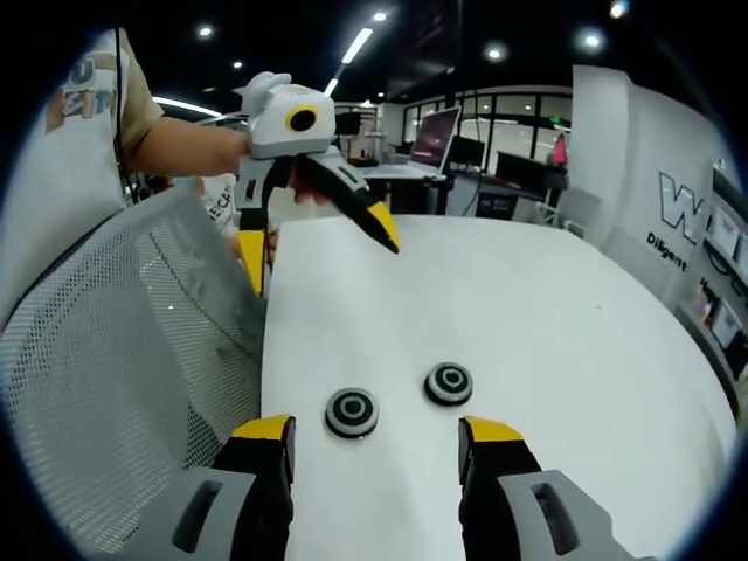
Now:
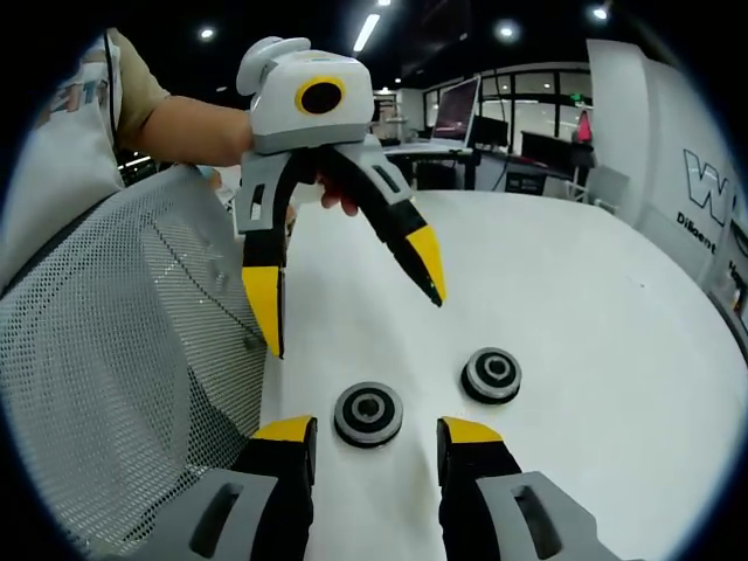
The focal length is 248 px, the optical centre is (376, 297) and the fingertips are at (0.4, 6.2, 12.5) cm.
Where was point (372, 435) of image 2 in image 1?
[356, 428]
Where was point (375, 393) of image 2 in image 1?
[358, 396]
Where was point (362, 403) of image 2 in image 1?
[348, 403]
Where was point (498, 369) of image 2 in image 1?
[453, 379]
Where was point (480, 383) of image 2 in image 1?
[439, 390]
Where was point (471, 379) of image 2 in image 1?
[432, 386]
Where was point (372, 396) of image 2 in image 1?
[355, 398]
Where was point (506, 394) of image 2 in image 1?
[460, 398]
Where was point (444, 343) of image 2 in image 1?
[411, 355]
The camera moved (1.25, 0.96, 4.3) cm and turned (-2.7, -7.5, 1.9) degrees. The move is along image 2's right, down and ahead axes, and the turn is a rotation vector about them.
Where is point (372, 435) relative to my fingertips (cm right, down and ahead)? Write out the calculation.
Match in image 1: (356, 428)
Lens distortion: too large to triangulate
Depth by eye ≈ 12.4 cm
Right of the camera ≈ -0.2 cm
Down from the camera ≈ 7.8 cm
Offset = (right, down, depth) - fingertips = (-0.2, 7.8, 12.4) - (0.4, 6.2, 12.5) = (-0.6, 1.6, -0.1) cm
Between the fingers? maybe
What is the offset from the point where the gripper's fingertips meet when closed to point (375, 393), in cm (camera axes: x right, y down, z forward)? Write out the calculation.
Match in image 1: (358, 396)
Lens distortion: too large to triangulate
Depth by eye ≈ 14.6 cm
Right of the camera ≈ -0.1 cm
Down from the camera ≈ 6.0 cm
Offset = (right, down, depth) - fingertips = (-0.1, 6.0, 14.6) - (0.4, 6.2, 12.5) = (-0.5, -0.2, 2.1) cm
Between the fingers? no
